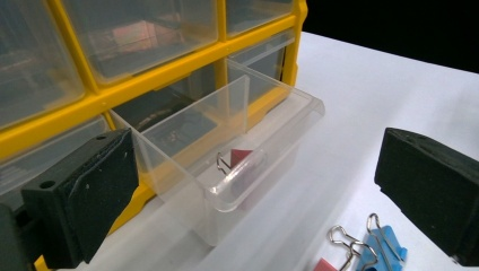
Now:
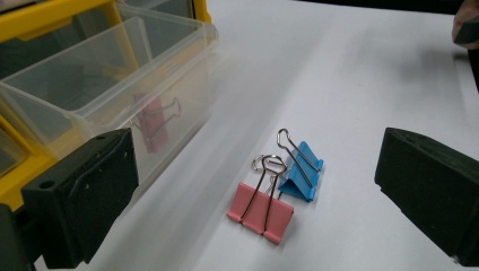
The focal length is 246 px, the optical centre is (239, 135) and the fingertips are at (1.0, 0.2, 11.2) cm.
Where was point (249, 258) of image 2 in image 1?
out of view
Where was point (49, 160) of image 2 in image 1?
[145, 189]
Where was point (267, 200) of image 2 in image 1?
out of view
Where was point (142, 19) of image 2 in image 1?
[249, 77]
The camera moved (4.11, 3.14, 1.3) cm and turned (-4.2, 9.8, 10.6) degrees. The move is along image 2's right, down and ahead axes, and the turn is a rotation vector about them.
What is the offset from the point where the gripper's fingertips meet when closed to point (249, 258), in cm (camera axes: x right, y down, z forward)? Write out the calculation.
In image 1: out of view, so can't triangulate
Estimated depth ≈ 16.1 cm
Right of the camera = (x − centre x) × depth ÷ focal length = (249 − 239) × 16.1 ÷ 246 = 0.7 cm
Down from the camera = (y − centre y) × depth ÷ focal length = (258 − 135) × 16.1 ÷ 246 = 8.1 cm
Offset = (right, down, depth) − fingertips = (0.7, 8.1, 16.1) − (1.0, 0.2, 11.2) = (-0.3, 7.9, 4.9) cm
Is that point where the fingertips would close? no
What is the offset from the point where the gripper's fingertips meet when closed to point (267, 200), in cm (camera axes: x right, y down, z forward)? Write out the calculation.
In image 1: out of view, so can't triangulate
Estimated depth ≈ 16.8 cm
Right of the camera = (x − centre x) × depth ÷ focal length = (267 − 239) × 16.8 ÷ 246 = 1.9 cm
Down from the camera = (y − centre y) × depth ÷ focal length = (200 − 135) × 16.8 ÷ 246 = 4.4 cm
Offset = (right, down, depth) − fingertips = (1.9, 4.4, 16.8) − (1.0, 0.2, 11.2) = (0.9, 4.2, 5.6) cm
Is that point where the fingertips would close? no
